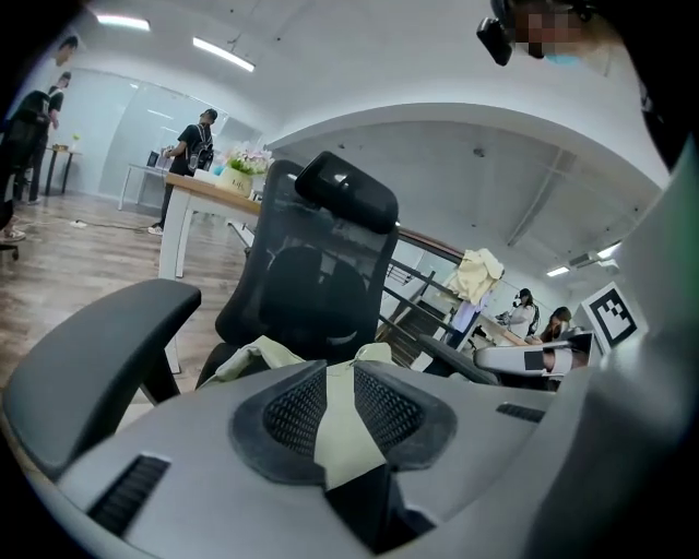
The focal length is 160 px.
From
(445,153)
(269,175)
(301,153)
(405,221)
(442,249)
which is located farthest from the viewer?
(405,221)

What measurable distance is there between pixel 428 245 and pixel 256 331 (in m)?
0.954

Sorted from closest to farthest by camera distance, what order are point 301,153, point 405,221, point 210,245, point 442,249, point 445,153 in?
1. point 442,249
2. point 210,245
3. point 445,153
4. point 301,153
5. point 405,221

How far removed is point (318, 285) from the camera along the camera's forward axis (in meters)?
0.460

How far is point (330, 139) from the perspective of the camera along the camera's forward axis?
3.552 m

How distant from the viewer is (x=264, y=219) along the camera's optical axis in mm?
390

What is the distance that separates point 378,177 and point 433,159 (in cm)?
200.7

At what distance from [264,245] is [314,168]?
25.1 centimetres

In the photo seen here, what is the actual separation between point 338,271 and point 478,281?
68.9 cm

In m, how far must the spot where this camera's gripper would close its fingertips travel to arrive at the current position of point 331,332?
0.390

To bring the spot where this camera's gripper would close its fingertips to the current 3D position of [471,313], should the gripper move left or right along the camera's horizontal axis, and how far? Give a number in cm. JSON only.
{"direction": "right", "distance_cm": 60.7}

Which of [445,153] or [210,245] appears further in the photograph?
[445,153]

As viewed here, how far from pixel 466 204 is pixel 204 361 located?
538.4 cm

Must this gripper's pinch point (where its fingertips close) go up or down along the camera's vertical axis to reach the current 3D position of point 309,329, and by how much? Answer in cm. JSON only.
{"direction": "down", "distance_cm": 8.8}

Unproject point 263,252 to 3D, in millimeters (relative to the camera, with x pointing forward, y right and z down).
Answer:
(383, -206, -66)

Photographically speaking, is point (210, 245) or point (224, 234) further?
point (224, 234)

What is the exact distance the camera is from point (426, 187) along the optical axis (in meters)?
3.828

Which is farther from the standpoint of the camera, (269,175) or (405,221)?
(405,221)

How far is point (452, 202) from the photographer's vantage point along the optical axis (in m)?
3.815

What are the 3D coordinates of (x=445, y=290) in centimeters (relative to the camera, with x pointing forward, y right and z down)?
(83.4, 54.7, 6.5)

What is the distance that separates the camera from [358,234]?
54.7 centimetres

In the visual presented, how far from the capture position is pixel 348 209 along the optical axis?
1.672ft

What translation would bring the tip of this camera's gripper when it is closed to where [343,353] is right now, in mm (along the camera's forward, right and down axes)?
(404, -18, 190)

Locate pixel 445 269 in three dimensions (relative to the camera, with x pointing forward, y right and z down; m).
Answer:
(5.496, 3.606, -0.375)

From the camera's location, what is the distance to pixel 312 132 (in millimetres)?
2086

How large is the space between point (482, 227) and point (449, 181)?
1923 mm

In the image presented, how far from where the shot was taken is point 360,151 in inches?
143.36
